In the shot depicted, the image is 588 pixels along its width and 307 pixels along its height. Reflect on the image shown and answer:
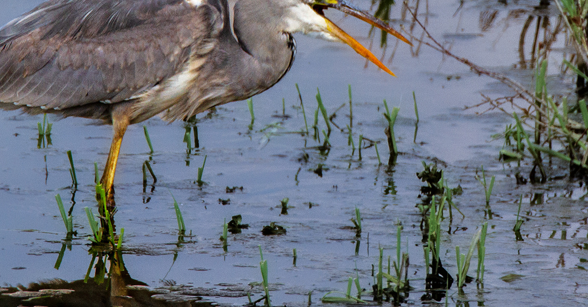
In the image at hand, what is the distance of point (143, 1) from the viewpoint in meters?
11.9

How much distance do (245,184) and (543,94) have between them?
168 cm

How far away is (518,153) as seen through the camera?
13156 mm

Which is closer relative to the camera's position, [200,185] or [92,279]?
[92,279]

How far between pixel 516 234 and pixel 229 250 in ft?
4.70

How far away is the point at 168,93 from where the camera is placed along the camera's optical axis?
1212cm

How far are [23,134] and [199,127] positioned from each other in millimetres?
1167

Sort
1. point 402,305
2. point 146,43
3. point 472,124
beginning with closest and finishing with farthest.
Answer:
point 402,305 → point 146,43 → point 472,124

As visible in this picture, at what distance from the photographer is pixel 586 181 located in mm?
12870

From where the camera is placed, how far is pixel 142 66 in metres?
11.8

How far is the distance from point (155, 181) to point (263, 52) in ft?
3.06

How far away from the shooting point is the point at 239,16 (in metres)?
12.3

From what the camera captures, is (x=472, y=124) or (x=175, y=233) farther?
(x=472, y=124)

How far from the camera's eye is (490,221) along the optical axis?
11.8 metres

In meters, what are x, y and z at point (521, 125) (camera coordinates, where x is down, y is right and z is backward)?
(-0.16, 1.25, -13.04)

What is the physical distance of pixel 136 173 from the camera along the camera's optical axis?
13093mm

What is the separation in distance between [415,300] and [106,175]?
252 cm

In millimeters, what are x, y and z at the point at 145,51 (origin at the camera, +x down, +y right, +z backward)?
(-502, -730, -11766)

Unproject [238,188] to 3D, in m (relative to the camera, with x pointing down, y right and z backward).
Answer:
(0.19, -0.29, -12.70)

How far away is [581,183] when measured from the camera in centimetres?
1294

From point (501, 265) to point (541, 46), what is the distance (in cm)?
698

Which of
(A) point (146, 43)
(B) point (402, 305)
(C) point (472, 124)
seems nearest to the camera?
(B) point (402, 305)
